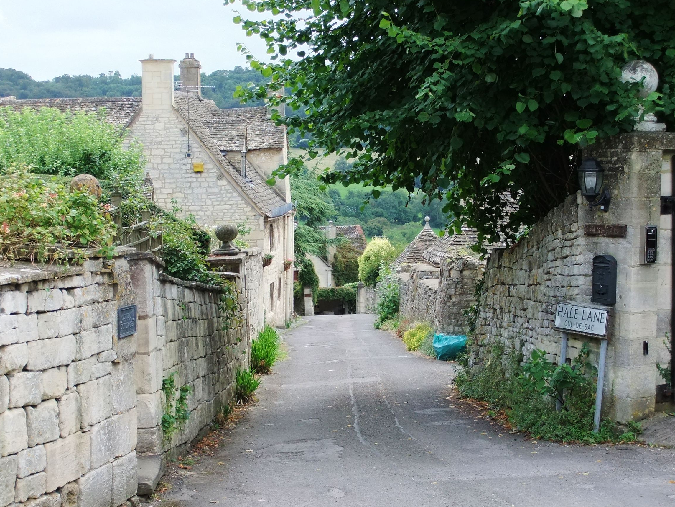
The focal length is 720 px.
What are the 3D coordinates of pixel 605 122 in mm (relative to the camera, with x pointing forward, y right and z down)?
(7572, 2831, -1380)

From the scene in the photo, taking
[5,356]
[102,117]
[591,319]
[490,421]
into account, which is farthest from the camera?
[102,117]

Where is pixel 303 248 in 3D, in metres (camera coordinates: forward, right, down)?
(37.77, -1.79, -0.29)

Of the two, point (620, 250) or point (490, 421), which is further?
point (490, 421)

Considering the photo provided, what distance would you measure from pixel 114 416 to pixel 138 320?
102cm

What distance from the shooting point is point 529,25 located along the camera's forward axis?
728 centimetres

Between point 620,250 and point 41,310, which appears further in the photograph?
point 620,250

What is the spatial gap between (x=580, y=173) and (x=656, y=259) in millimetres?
1223

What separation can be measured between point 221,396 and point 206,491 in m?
3.73

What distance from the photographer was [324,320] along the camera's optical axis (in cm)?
3822

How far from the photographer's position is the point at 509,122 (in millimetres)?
7896

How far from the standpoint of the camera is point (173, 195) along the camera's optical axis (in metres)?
23.8

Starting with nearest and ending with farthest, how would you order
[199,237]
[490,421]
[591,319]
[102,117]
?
1. [591,319]
2. [490,421]
3. [199,237]
4. [102,117]

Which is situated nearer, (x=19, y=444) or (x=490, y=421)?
(x=19, y=444)

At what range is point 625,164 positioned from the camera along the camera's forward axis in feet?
25.2

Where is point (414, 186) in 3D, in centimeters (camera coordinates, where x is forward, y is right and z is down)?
(1074, 115, -100)

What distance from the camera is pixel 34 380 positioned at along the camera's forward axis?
15.4 ft

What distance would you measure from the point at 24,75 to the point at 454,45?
48.3 meters

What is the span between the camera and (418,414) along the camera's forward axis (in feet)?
34.1

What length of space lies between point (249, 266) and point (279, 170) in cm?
723

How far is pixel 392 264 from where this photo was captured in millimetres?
39507

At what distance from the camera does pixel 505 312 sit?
35.9 ft

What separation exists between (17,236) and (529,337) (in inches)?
275
